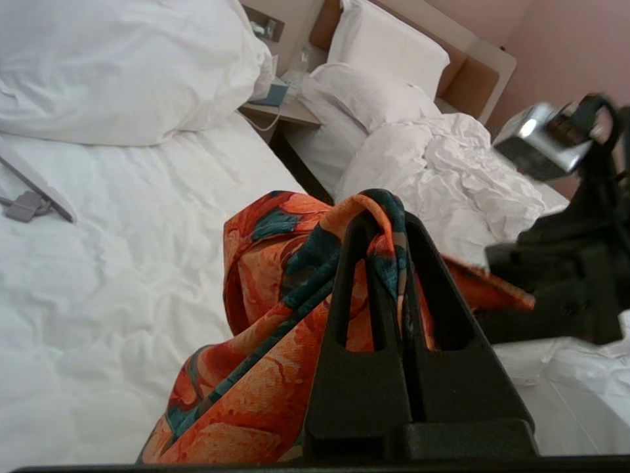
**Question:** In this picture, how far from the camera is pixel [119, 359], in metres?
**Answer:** Approx. 0.511 m

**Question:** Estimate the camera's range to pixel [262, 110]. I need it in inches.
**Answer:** Approx. 59.1 in

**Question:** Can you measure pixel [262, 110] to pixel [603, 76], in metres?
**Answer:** Approx. 2.061 m

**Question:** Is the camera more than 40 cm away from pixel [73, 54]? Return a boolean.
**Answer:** True

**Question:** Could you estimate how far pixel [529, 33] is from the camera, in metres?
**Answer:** Approx. 2.633 m

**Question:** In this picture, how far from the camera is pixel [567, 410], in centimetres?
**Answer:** Approx. 100.6 cm

